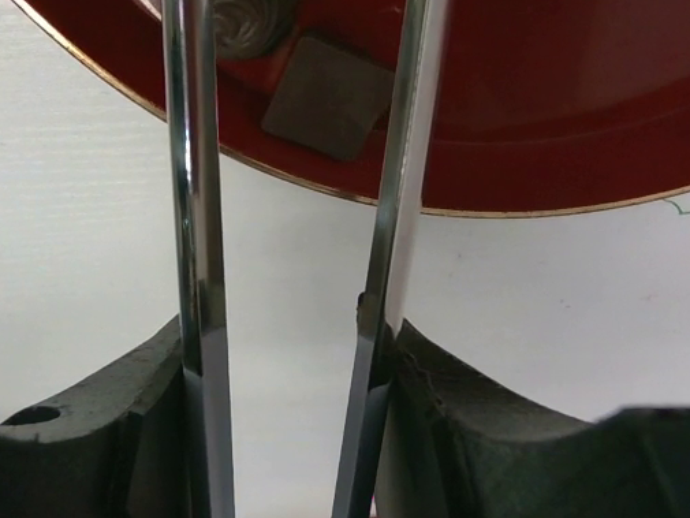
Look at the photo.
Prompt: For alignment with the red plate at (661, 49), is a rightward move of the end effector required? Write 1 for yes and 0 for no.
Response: 1

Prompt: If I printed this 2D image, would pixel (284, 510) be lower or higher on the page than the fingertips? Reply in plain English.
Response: Pixel (284, 510) is lower in the 2D image.

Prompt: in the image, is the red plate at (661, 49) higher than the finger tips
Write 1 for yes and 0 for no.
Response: 1.

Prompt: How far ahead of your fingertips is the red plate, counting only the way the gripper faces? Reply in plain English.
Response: Looks like 60 mm.

